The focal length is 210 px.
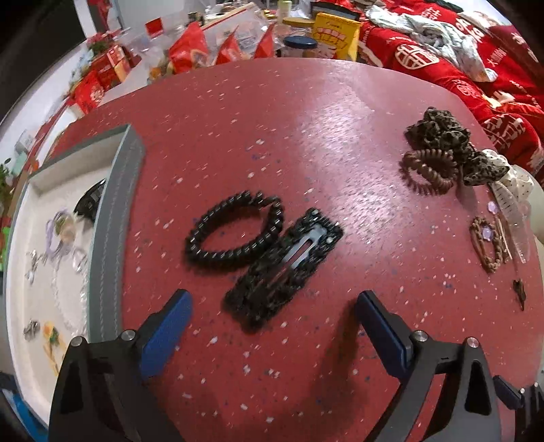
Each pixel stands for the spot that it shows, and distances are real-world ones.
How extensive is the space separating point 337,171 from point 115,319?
0.619 feet

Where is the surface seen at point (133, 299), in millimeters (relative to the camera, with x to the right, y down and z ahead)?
(-95, 45, 112)

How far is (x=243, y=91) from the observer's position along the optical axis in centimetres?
18.5

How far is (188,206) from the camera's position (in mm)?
136

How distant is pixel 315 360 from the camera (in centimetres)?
10.3

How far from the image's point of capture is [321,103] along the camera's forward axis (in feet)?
0.584

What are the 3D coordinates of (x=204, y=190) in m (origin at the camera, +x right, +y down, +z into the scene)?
(-0.049, -0.029, 0.141)

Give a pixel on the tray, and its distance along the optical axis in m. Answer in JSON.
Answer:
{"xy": [115, 238], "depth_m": 0.113}

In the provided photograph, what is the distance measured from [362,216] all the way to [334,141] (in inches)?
2.78

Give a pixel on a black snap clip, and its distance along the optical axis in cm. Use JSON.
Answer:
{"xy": [285, 268], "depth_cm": 11.5}

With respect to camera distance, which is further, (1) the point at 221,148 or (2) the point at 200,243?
(1) the point at 221,148

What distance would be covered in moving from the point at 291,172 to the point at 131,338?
13.9 cm

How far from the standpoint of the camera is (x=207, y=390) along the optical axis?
3.71 inches

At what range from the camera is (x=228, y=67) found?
208 mm

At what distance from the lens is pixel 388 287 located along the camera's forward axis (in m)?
0.117

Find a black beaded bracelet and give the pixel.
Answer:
[234,231]

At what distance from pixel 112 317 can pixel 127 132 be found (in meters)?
0.135

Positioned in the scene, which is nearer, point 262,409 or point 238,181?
point 262,409

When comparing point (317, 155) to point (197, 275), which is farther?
point (317, 155)

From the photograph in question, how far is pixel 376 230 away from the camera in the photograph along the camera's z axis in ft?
0.430
